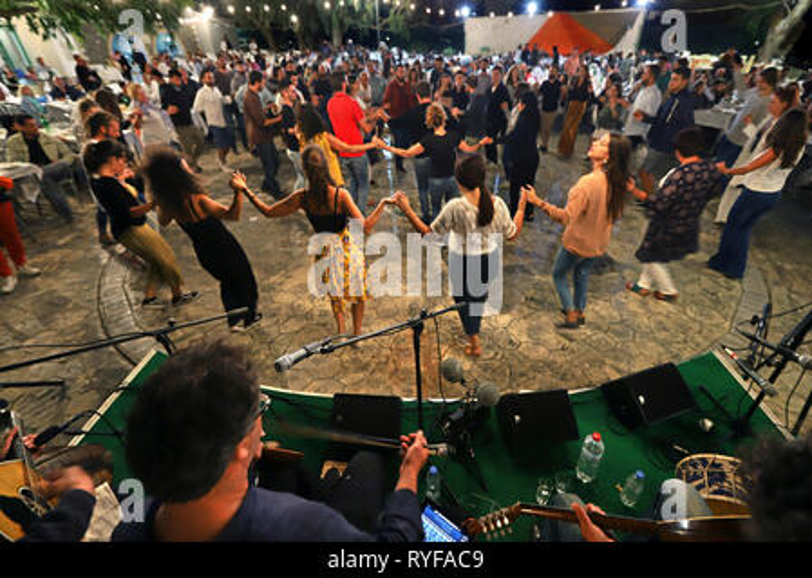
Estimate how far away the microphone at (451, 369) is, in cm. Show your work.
Opposite edges: (452, 357), (452, 383)
Real size parallel to the image plane ~ 16.3 cm
Size in pixels = 383 - 357 = 26 px
Focal length ~ 370 px
Distance = focal length * real size / size in pixels = 370 * 16.3 / 26 = 232.0 cm
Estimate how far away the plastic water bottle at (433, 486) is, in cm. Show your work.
Opposite edges: (434, 465), (433, 501)
Real size parallel to the image plane ~ 22.1 cm
Size in pixels = sqrt((434 - 433)**2 + (501 - 465)**2) = 36 px
Distance = focal length * real size / size in pixels = 370 * 22.1 / 36 = 227.1 cm
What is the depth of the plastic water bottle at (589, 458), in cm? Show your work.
Opposite edges: (598, 432), (581, 483)
Real size parallel to the image plane ~ 33.3 cm
Size in pixels = sqrt((598 - 581)**2 + (483 - 432)**2) = 54 px
Distance = focal length * real size / size in pixels = 370 * 33.3 / 54 = 228.2 cm
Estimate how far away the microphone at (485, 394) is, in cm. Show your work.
Opposite edges: (487, 381), (487, 407)
Real size parallel to the image plane ~ 16.4 cm
Size in pixels = 407 - 381 = 26 px
Distance = focal length * real size / size in pixels = 370 * 16.4 / 26 = 233.4 cm
